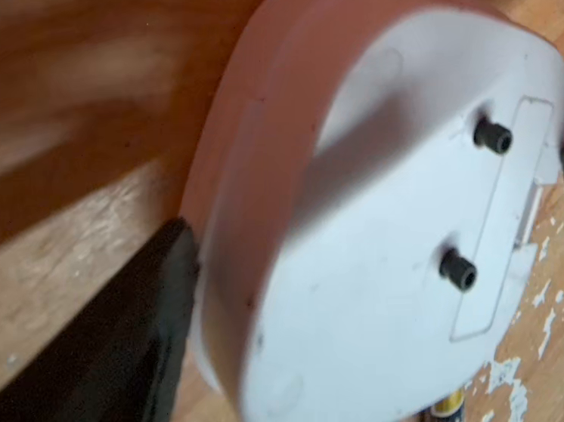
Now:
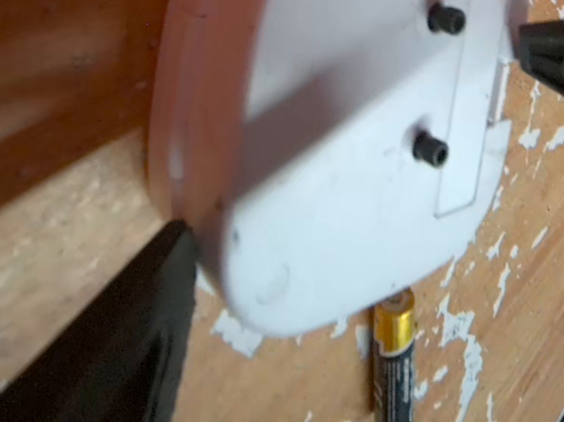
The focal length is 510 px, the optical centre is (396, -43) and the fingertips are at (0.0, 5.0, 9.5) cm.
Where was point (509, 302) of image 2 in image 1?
[554, 344]
